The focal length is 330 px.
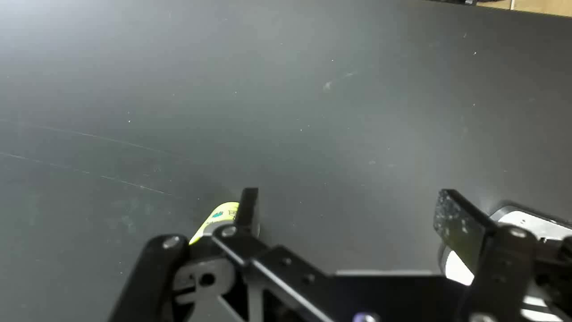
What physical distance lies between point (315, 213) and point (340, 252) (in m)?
0.080

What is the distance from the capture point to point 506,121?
452mm

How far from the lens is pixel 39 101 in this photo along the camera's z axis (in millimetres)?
516

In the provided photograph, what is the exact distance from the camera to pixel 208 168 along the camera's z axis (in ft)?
1.693

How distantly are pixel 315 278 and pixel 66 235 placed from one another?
65.1cm

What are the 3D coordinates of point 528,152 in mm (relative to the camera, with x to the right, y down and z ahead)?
(338, -14, 461)

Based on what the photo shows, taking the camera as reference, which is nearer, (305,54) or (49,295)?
(305,54)

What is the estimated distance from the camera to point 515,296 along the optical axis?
0.257 ft

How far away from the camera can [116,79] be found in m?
0.490

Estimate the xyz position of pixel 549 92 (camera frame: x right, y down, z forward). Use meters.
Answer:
(0.347, -0.093, 0.435)

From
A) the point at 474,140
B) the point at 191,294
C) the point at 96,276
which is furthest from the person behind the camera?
the point at 96,276

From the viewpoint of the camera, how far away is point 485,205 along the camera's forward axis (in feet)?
1.605

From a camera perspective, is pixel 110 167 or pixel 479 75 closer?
pixel 479 75

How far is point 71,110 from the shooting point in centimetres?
51.4

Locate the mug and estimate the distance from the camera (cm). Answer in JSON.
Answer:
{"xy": [222, 213], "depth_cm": 50.4}

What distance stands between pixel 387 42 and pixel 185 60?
0.282 meters

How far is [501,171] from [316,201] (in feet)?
0.886

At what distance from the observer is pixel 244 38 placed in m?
0.453
